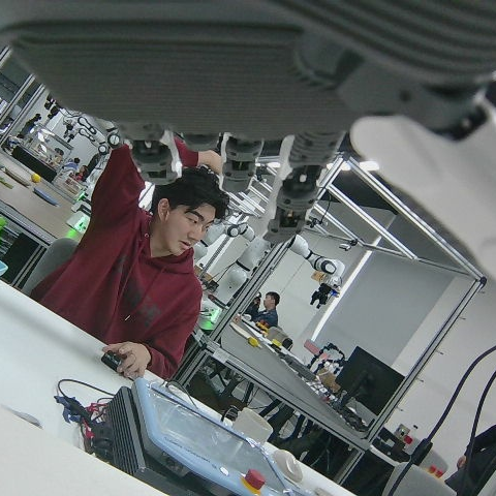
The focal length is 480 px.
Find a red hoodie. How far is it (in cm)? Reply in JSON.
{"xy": [122, 295], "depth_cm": 137.8}
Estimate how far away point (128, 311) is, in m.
1.384
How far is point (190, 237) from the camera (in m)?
1.358
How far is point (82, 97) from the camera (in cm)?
10.2
